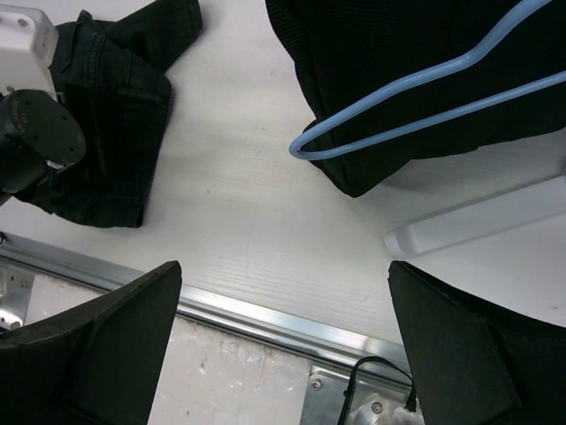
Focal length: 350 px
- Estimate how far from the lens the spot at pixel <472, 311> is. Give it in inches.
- About 3.4 inches
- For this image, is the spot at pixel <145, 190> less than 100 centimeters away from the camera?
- Yes
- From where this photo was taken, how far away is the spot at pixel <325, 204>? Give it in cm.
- About 37.1 centimeters
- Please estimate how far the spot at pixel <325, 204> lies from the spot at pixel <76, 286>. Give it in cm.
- About 35.4 centimeters
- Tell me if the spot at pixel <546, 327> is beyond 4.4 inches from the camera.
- No
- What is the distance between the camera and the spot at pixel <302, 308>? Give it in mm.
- About 368 millimeters
